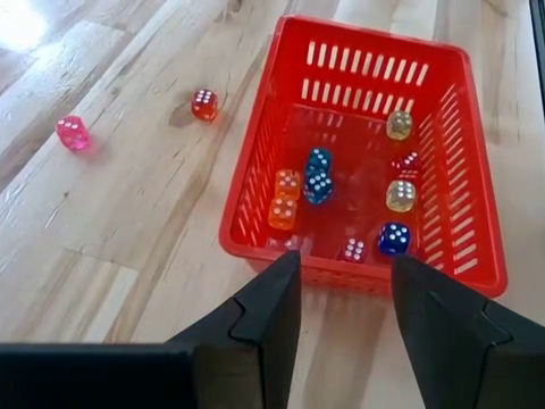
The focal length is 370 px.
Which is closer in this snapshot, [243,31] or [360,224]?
[360,224]

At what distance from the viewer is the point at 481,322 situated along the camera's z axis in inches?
2.38

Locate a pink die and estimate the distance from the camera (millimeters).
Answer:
[72, 132], 221 millimeters

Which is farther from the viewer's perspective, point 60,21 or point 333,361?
point 60,21

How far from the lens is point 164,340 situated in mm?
175

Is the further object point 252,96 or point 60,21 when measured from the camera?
point 60,21

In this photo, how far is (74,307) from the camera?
0.182 m

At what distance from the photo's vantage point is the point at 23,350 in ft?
0.127

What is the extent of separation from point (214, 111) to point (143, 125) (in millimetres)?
44

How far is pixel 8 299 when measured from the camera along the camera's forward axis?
0.183 meters

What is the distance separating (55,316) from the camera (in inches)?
7.07

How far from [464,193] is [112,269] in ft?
0.586

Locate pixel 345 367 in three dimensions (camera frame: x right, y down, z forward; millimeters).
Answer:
(35, 77, 171)

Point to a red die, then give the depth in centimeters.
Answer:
[206,105], 23.7 centimeters

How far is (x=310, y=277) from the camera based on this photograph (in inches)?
6.61

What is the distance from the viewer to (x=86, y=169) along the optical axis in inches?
8.73

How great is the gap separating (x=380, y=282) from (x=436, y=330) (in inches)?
3.04

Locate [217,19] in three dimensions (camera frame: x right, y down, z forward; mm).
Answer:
(-43, -148, 301)
